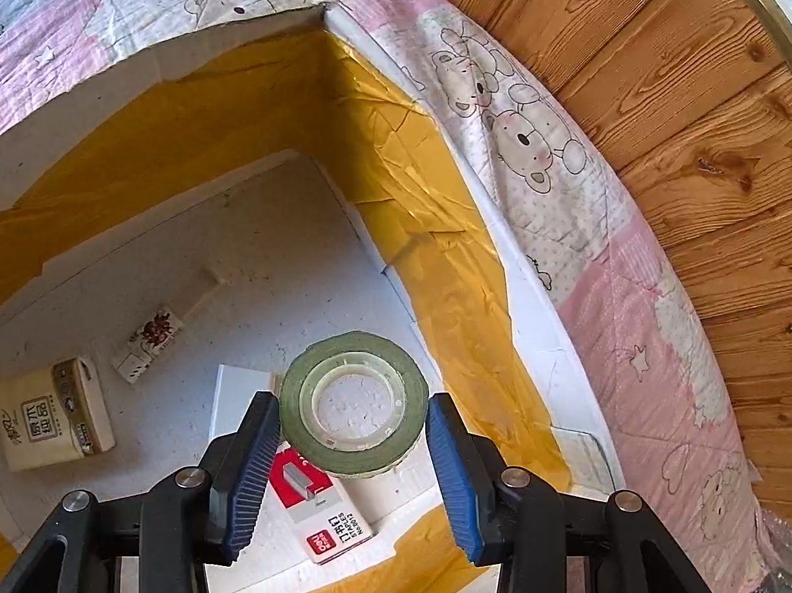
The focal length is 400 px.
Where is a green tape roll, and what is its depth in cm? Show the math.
Location: (371, 362)
Edges: (308, 459), (398, 346)
Apparent size = sqrt((398 - 308)**2 + (459 - 346)**2) = 144 px
Physical size ~ 4.6 cm
Depth = focal length * physical size / apparent size = 400 * 4.6 / 144 = 12.8 cm
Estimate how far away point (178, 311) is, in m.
0.202
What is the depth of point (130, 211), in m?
0.185
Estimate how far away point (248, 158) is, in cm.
20.8
